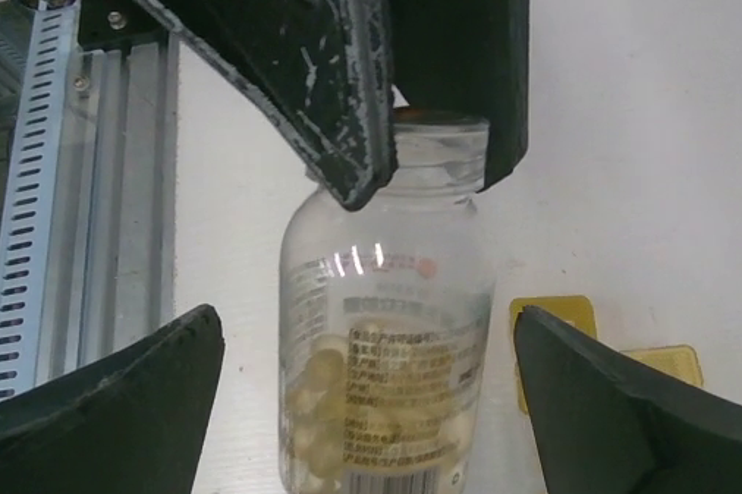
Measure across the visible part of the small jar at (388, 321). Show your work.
Real size ≈ 4.6 cm
Edge pixels: (280, 320), (487, 322)
Size in pixels = √((487 - 280)² + (322 - 320)²) = 207 px
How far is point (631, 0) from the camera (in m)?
0.38
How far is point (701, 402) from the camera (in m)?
0.09
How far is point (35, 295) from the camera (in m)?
0.36
